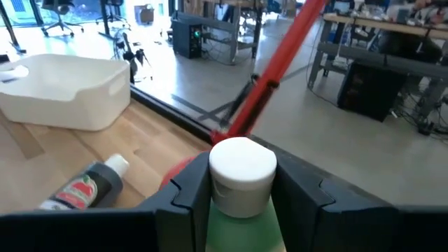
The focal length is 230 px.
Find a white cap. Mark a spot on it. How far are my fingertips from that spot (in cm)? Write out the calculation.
Where the fingertips would meet: at (244, 162), depth ≈ 10.9 cm
White cap: at (243, 166), depth ≈ 8.6 cm
Forward = object depth − fingertip depth = 8.6 − 10.9 = -2.3 cm
Right of the fingertips ≈ -0.3 cm
Down from the fingertips ≈ -0.2 cm
Distance = √(forward² + right² + down²) = √((-2.3)² + (-0.3)² + (-0.2)²) = 2.3 cm
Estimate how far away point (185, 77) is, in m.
2.80
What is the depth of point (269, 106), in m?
2.30
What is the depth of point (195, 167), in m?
0.09
